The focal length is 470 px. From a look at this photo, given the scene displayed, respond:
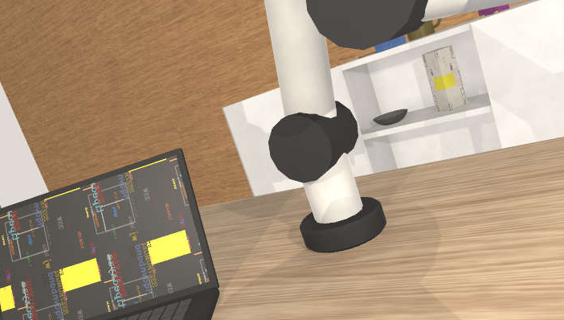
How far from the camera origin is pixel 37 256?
68.3cm

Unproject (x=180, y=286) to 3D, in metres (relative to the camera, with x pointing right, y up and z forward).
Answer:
(-0.141, -0.175, 0.647)

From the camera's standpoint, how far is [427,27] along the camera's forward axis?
4.885 ft

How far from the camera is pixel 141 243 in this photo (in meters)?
0.664

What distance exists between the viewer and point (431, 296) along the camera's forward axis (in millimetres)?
470

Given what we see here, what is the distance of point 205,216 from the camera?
1095 mm

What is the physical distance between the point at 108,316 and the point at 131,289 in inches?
1.99

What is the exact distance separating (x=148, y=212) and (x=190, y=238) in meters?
0.073

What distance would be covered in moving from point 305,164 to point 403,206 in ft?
0.649

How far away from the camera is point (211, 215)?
3.575ft

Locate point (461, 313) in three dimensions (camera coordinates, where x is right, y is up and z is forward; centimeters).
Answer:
(16.2, -13.9, 42.7)

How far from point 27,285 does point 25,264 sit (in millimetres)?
30

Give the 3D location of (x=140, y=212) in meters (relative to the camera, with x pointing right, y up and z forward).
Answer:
(-0.203, -0.076, 0.671)

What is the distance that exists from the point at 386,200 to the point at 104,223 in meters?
0.446

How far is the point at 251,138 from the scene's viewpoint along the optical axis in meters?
1.415

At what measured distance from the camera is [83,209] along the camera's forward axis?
68.4 centimetres

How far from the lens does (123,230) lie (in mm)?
671
